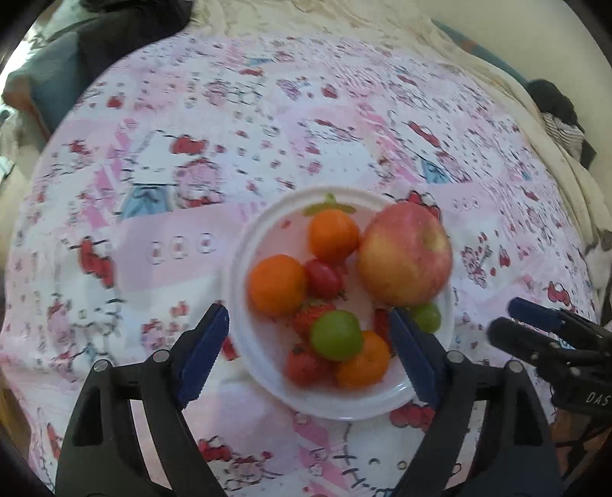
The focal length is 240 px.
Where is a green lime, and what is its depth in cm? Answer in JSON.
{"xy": [336, 338], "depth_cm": 13.0}
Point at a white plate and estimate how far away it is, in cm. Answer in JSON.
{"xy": [264, 342], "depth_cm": 15.5}
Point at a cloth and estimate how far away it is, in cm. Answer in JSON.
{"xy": [111, 271], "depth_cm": 14.3}
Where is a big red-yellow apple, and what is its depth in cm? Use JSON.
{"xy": [404, 256], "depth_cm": 14.6}
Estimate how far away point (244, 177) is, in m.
0.209
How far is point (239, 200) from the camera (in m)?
0.194
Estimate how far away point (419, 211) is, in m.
0.166
